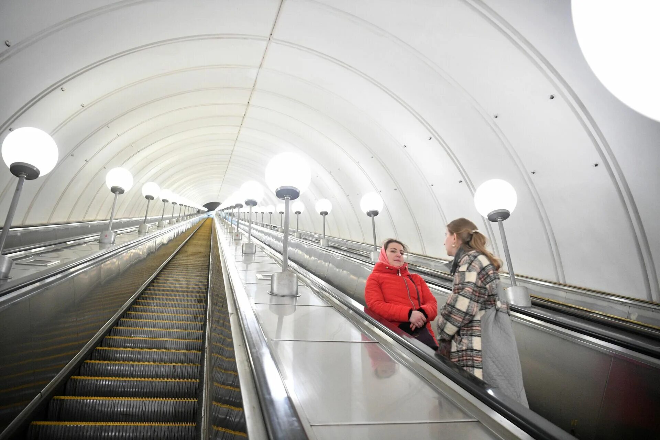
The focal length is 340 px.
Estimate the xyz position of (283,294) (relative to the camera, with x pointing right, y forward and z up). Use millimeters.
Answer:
(-559, 4098, -893)

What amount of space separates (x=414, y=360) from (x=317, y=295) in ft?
7.42

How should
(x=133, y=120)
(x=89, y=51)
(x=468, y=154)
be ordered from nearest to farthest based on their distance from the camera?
(x=89, y=51) < (x=468, y=154) < (x=133, y=120)

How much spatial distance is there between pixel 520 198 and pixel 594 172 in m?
1.74

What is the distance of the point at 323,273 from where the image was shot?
9125 millimetres

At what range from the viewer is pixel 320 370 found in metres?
2.04

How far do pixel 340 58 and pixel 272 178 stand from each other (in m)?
5.06

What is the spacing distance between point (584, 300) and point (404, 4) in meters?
5.38

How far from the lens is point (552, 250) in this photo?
727 cm

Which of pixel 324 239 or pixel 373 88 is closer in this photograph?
pixel 373 88

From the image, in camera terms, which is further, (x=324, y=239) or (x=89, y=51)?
(x=324, y=239)

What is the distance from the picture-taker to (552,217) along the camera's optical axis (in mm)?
6969

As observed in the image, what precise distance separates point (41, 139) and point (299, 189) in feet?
10.3

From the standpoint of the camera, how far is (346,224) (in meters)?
17.9

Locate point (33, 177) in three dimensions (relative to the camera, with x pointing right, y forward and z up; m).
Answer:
(-3.66, 4.21, 0.52)

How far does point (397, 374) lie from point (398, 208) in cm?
1086

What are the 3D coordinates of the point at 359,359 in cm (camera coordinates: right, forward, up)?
(20, 227, -93)

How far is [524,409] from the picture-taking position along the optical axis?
5.39 ft

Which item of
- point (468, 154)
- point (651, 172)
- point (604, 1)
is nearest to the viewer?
point (604, 1)

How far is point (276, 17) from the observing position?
22.6ft

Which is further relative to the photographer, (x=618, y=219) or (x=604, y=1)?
(x=618, y=219)

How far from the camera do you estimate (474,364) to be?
8.63 feet

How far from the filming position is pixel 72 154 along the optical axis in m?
9.87
